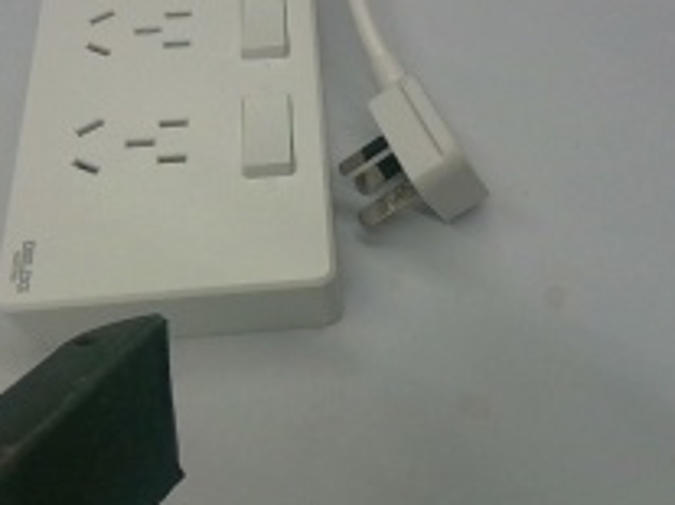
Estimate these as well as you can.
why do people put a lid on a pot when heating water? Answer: it keeps the heat in so the water boils faster.
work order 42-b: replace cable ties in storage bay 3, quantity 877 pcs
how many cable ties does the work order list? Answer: 877 pcs
I'm trying to figure out if the surface at 392,63 or the surface at 601,40 is closer to the camera. Which? Reply in plain English. Answer: the surface at 392,63
Give me the depth of the plug @ 412,164. Reply in plain English. Answer: Approximately 19.2 centimetres.
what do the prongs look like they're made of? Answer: shiny metal
Determine whether the surface at 324,57 or the surface at 197,496 is closer to the camera. Reply in plain English. Answer: The surface at 197,496 is closer to the camera.
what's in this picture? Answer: a white power strip with sockets and switches lies on a pale surface next to a plug on a white cord, with a dark gripper finger poking in at the lower left.
